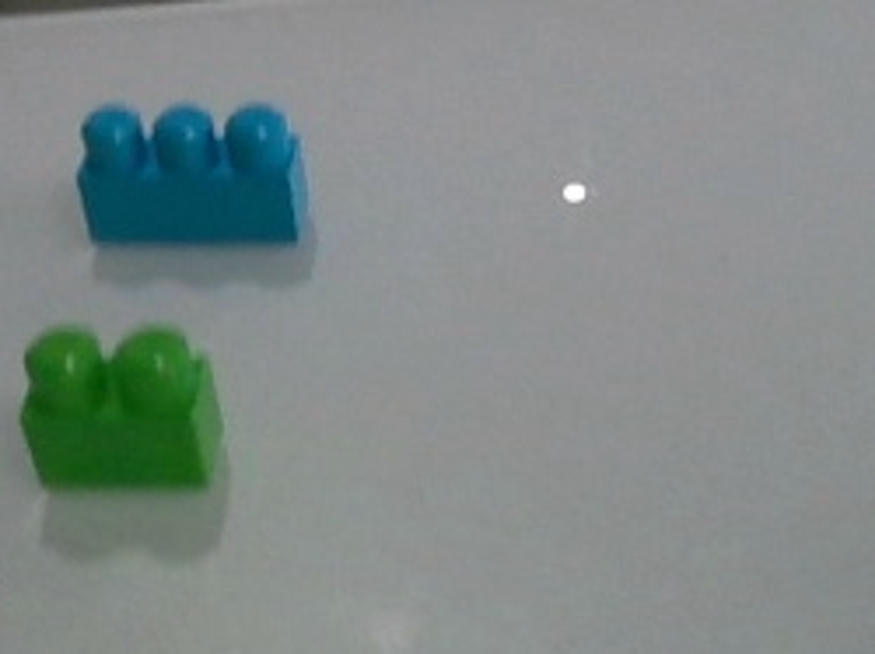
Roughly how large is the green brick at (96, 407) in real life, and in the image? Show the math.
Actual size: about 6.7 cm
Edges: (22, 407), (218, 407)
Apparent size = 218 - 22 = 196 px
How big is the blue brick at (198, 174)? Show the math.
Actual size: about 9.7 cm
Edges: (78, 174), (302, 174)
Apparent size = 302 - 78 = 224 px
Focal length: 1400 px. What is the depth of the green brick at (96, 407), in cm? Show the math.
Distance from the camera = focal length * actual size / apparent size = 1400 * 6.7 / 196 = 47.9 cm
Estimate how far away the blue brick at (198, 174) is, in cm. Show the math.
Distance from the camera = focal length * actual size / apparent size = 1400 * 9.7 / 224 = 60.6 cm
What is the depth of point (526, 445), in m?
0.51
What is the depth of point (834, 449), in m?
0.50
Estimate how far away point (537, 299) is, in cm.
57.7
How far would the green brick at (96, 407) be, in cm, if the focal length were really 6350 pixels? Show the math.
Distance from the camera = focal length * actual size / apparent size = 6350 * 6.7 / 196 = 217.1 cm
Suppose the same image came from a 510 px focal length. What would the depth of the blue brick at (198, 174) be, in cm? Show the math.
Distance from the camera = focal length * actual size / apparent size = 510 * 9.7 / 224 = 22.1 cm
